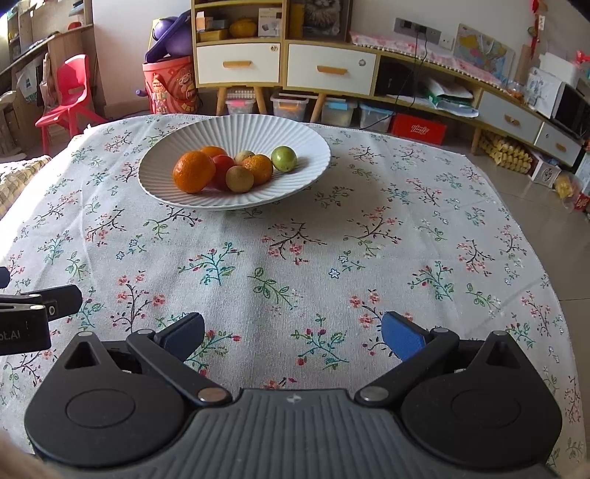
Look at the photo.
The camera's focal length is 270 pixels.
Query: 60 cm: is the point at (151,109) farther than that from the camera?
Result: yes
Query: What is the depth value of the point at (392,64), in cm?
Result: I'd estimate 93.5 cm.
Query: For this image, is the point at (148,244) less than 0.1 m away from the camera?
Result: no
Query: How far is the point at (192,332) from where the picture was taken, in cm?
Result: Depth: 11.0 cm.
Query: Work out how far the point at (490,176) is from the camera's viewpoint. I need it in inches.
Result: Roughly 42.3 in.
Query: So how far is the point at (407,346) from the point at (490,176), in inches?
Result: roughly 55.9 in
